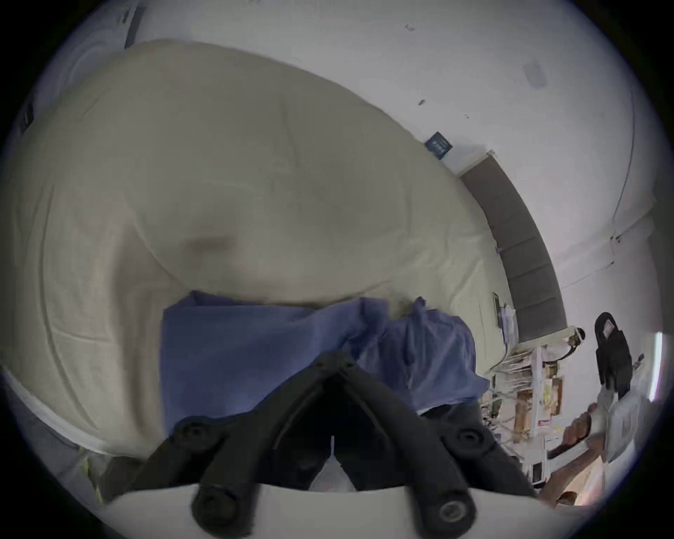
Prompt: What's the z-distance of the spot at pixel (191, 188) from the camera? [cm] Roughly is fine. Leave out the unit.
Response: 16

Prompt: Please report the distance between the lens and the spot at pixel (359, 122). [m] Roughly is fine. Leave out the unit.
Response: 0.47

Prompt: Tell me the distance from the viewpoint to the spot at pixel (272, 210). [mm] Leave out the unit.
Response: 210

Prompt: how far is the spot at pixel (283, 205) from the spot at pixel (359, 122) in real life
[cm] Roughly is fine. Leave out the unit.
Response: 45

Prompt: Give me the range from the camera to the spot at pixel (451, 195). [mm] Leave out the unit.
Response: 705

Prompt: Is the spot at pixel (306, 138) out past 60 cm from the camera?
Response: No.

